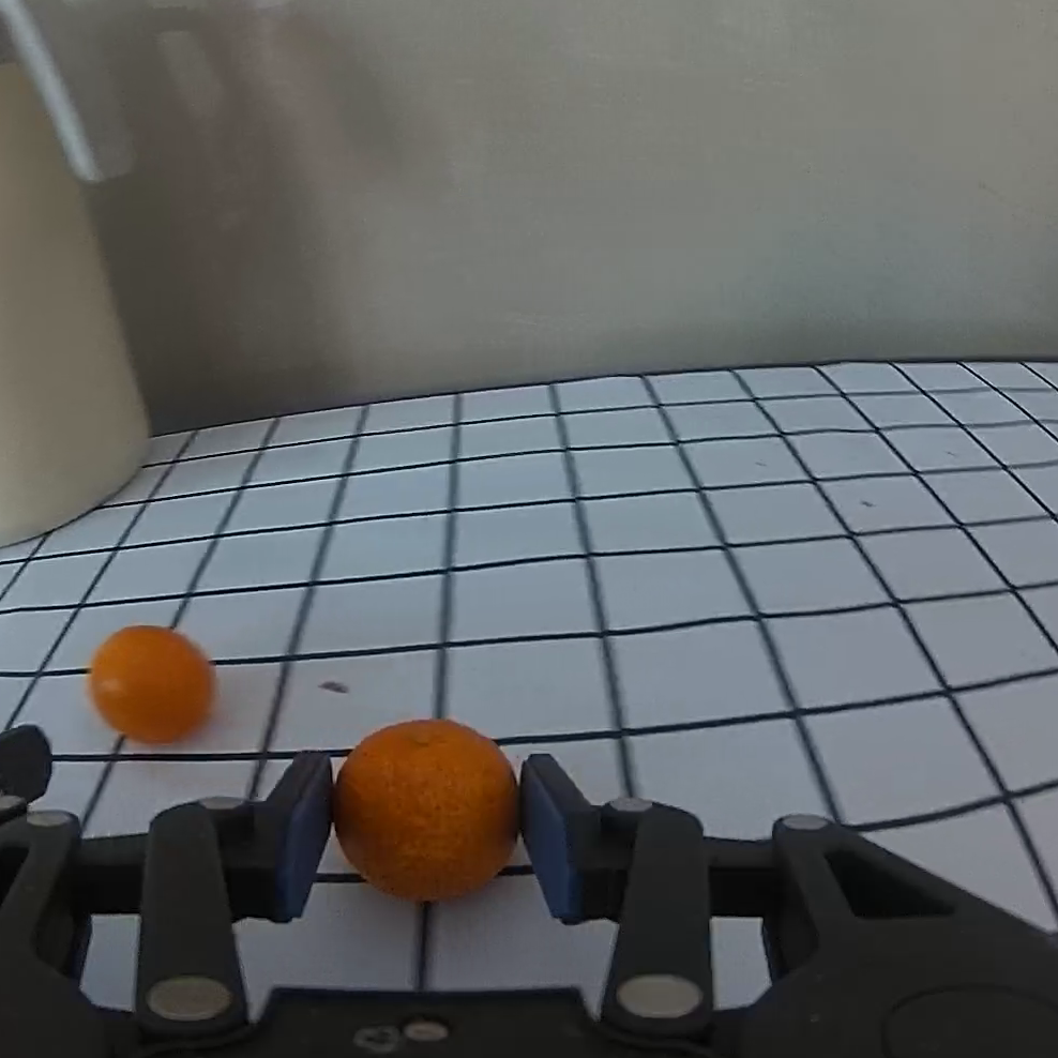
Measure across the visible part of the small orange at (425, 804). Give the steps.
Real size ≈ 3.1 cm
Endpoints: (418, 720), (433, 900)
Size in the image = √((433 − 418)² + (900 − 720)²) = 181 px
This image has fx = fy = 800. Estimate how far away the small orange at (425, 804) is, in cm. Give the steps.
Depth = focal length × real size ÷ size in the image = 800 × 3.1 ÷ 181 = 13.7 cm
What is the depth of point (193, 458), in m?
0.38
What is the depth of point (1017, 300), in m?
0.36
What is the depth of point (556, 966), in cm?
14.4
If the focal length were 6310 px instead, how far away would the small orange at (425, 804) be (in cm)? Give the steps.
Depth = focal length × real size ÷ size in the image = 6310 × 3.1 ÷ 181 = 108.1 cm
